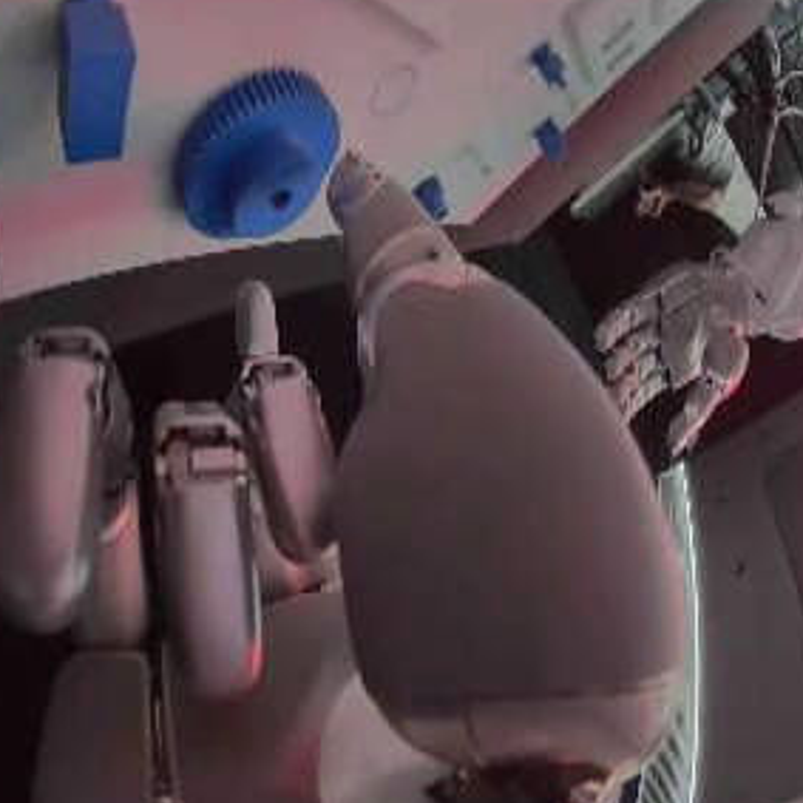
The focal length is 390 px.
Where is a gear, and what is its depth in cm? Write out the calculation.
Location: (262, 154)
Edges: (189, 223), (321, 91)
Apparent size = √((321 - 189)² + (223 - 91)²) = 187 px
Physical size ≈ 5.7 cm
Depth = focal length · physical size / apparent size = 390 · 5.7 / 187 = 11.9 cm
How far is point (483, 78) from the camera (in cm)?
17.4
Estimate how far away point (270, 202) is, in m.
0.13
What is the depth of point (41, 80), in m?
0.06
